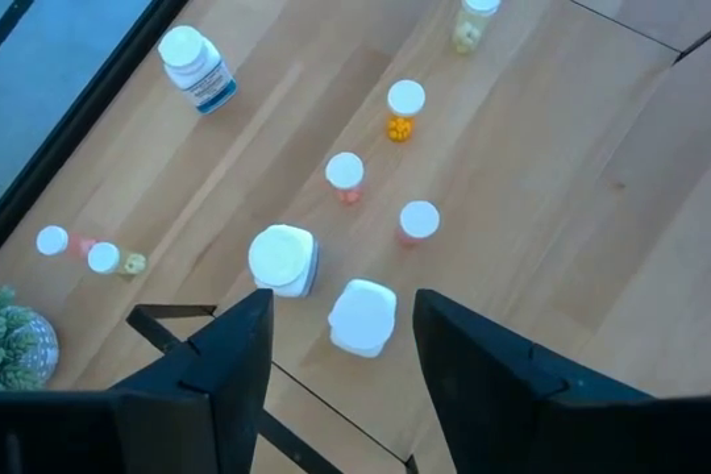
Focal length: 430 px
Operator: If a scanner bar swept this photo starting at its right side, which would it pass over later, the white cap at 406,96 or the small pink medicine bottle at 57,241?
Robot: the small pink medicine bottle
Operator: Which side of the white cap at 406,96, left or right as the camera sees it, would you poke so that it slides farther from the small pink medicine bottle at 57,241?
Robot: left
